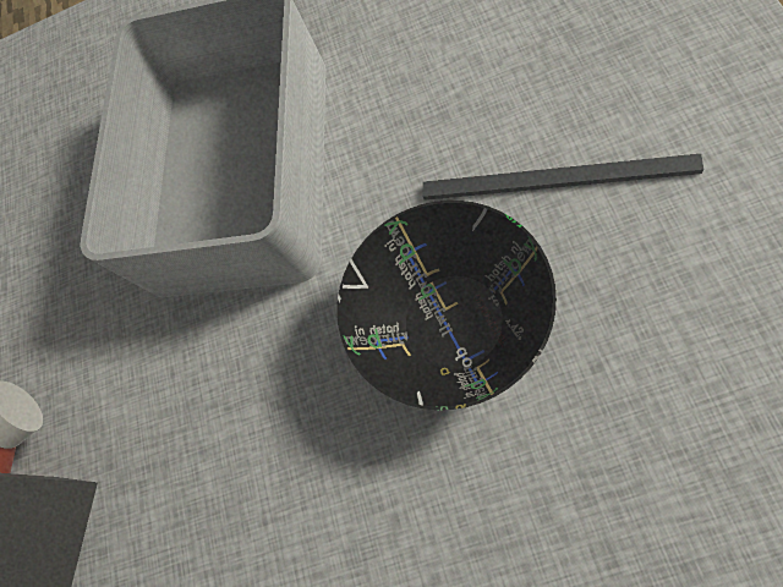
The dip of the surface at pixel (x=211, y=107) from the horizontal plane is 0°.
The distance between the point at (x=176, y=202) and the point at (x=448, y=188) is 0.155 m.
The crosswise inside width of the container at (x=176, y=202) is 0.094 m.
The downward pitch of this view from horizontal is 66°.
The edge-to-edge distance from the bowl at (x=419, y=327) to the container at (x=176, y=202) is 0.031 m.
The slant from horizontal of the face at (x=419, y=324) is 0°.
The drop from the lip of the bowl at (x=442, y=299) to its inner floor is 0.032 m.
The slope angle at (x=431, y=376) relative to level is 51°.
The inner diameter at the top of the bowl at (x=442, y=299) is 0.089 m.
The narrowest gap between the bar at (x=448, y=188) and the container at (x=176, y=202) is 0.055 m.
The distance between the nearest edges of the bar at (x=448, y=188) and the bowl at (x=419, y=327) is 0.034 m.
